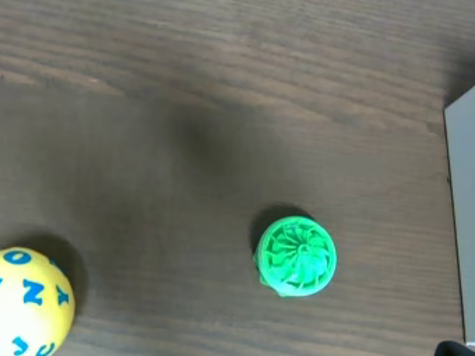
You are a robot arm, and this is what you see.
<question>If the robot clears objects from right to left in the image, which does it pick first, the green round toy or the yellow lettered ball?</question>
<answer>the green round toy</answer>
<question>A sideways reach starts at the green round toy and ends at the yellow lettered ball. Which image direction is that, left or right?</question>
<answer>left</answer>
